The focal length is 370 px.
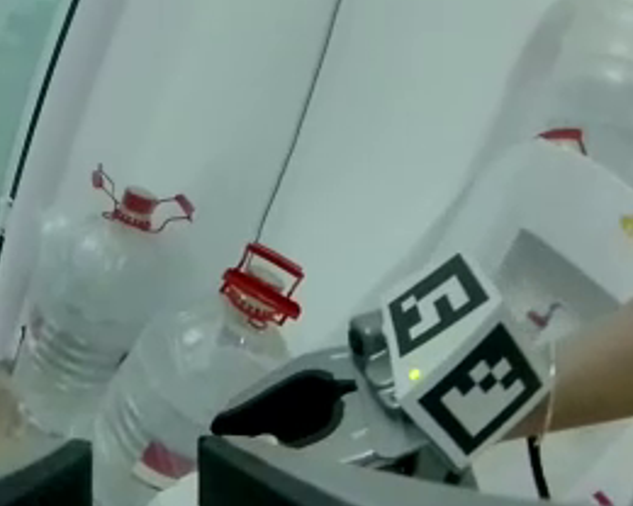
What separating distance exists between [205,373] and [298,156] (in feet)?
1.43

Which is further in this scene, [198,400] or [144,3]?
[144,3]

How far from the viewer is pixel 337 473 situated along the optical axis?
0.09 metres

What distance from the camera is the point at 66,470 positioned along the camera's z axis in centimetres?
7.1

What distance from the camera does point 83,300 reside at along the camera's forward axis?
0.51m

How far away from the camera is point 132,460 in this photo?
0.48 m

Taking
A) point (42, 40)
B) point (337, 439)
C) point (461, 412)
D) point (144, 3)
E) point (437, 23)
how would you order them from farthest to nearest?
1. point (437, 23)
2. point (144, 3)
3. point (42, 40)
4. point (337, 439)
5. point (461, 412)

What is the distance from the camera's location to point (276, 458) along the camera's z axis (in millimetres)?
95

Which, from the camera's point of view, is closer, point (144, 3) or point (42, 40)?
point (42, 40)

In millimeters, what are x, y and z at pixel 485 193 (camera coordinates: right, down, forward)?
(299, -102, 684)

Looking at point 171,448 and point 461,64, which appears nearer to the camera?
point 171,448

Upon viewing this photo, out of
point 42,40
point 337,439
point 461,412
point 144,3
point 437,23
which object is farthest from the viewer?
point 437,23

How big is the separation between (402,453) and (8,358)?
0.85 metres

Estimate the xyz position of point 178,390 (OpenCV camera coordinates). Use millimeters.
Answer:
(-173, 188, 453)

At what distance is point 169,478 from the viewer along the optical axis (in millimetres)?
488

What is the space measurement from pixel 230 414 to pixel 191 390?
0.782ft

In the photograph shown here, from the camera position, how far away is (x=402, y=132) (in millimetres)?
688

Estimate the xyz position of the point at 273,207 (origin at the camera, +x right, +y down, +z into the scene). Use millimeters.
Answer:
(-79, -88, 726)

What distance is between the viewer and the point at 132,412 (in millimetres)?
480

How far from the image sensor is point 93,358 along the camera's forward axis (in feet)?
1.76

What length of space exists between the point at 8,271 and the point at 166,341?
0.39 m

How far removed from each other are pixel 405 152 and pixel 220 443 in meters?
0.66

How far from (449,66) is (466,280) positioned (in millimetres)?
597
